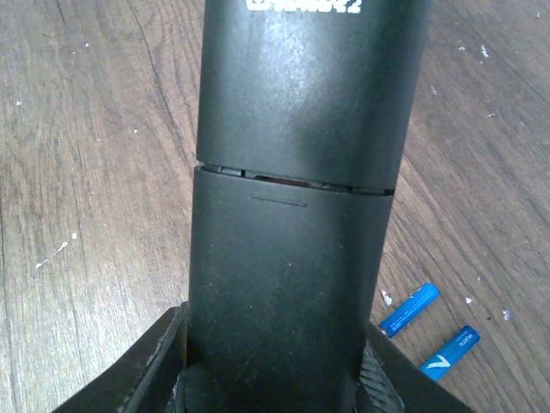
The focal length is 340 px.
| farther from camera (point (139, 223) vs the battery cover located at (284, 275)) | Point (139, 223). |
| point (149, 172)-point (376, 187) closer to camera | Point (376, 187). |
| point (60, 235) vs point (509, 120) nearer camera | Point (60, 235). |
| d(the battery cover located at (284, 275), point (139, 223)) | 0.198 m. |
